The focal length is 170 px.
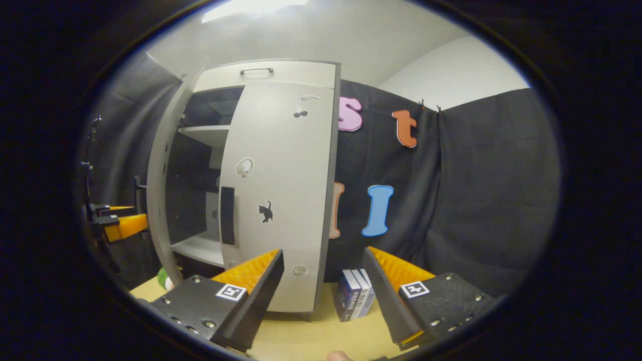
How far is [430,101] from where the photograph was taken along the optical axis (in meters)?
0.907

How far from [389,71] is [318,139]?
5.991 feet

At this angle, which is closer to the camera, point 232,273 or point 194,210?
point 232,273

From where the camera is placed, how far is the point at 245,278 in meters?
0.087

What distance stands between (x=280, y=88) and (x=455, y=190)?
985mm

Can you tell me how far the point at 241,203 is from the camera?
0.357 metres

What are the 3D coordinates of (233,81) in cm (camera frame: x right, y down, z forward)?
(-28.2, -37.3, 35.5)

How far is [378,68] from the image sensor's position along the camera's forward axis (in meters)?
1.307

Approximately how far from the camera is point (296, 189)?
1.241 feet

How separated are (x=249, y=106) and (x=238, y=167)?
0.650 ft

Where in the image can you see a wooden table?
(306, 336)

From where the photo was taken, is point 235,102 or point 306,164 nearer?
point 306,164

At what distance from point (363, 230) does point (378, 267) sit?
2.405ft

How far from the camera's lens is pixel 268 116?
0.370m

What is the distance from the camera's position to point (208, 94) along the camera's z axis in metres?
0.365

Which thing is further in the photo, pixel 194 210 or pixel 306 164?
pixel 194 210

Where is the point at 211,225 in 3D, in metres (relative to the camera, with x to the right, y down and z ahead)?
(-0.509, 0.220, 0.596)

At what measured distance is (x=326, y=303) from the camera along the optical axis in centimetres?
58.3
